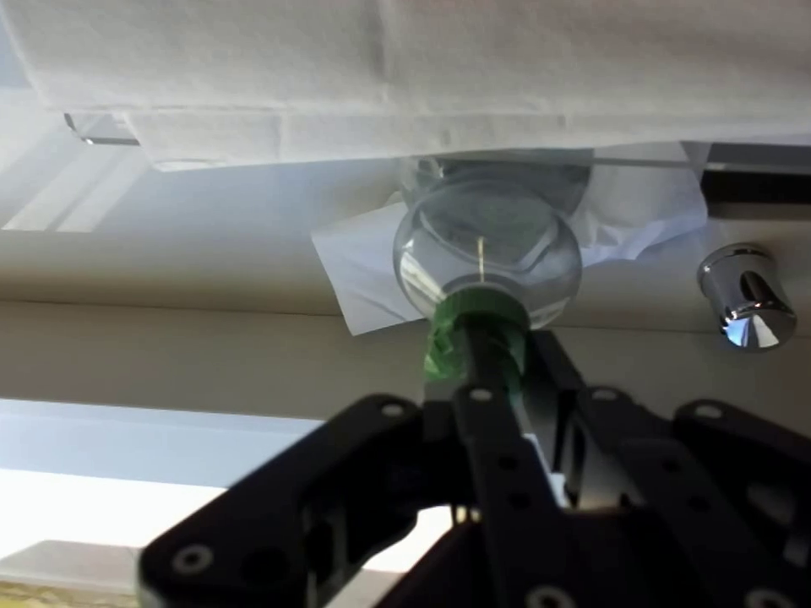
- the short chrome fitting span: 70 millimeters
- the loose white sheet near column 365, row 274 ↔ the green cap near column 477, row 303 distance: 237 millimeters
- 3D distance between the soap bottle near column 486, row 246 and the short chrome fitting near column 752, row 299: 258 millimeters
